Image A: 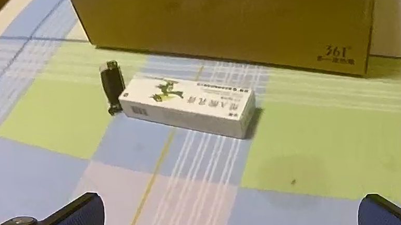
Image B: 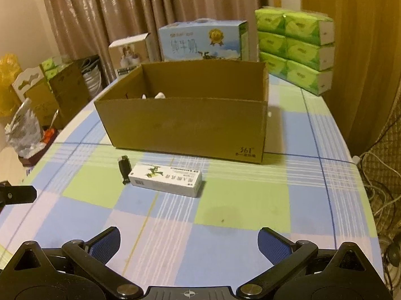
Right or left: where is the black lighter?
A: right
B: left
B
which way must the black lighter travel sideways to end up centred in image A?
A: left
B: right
B
